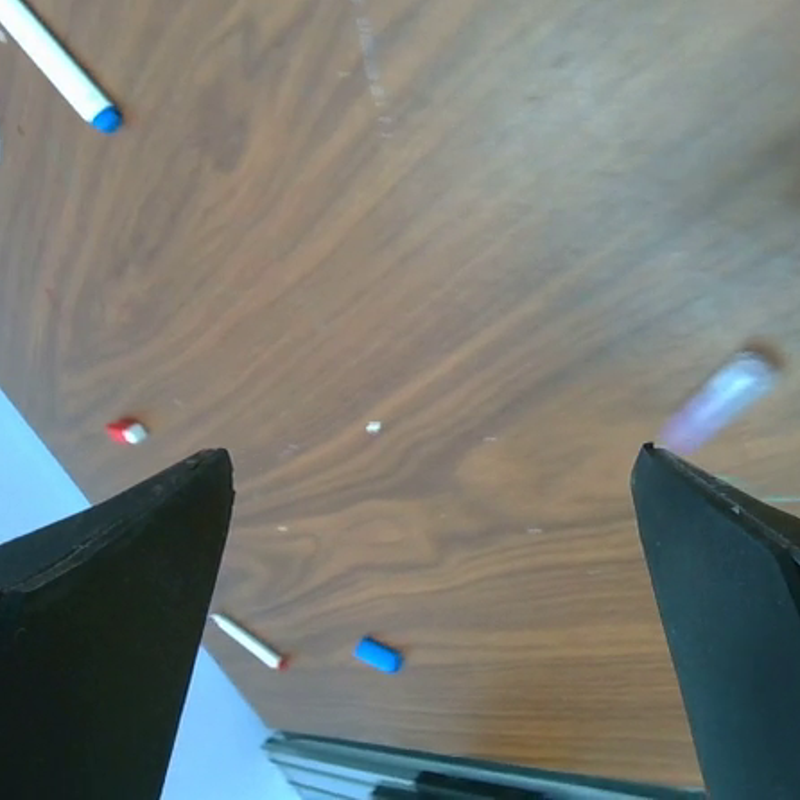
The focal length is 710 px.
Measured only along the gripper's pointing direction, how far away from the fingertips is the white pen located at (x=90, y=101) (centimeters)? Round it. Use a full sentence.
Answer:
The approach depth from the fingertips to the white pen located at (x=90, y=101) is about 22 centimeters.
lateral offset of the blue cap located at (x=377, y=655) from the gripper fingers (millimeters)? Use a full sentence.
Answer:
With respect to the gripper tips, the lateral displacement of the blue cap located at (x=377, y=655) is 37 millimeters to the left.
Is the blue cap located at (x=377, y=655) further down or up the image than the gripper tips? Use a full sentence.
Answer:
In the image, the blue cap located at (x=377, y=655) appears further down.
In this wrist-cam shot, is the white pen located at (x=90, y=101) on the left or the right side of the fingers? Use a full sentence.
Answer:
The lateral correction needed for the white pen located at (x=90, y=101) is to the left.
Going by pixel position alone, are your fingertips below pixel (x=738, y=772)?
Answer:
No.
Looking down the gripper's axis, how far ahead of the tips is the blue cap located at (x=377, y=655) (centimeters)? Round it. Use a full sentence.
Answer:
Along the tool axis, the blue cap located at (x=377, y=655) sits beyond the tool tip by 7 centimeters.
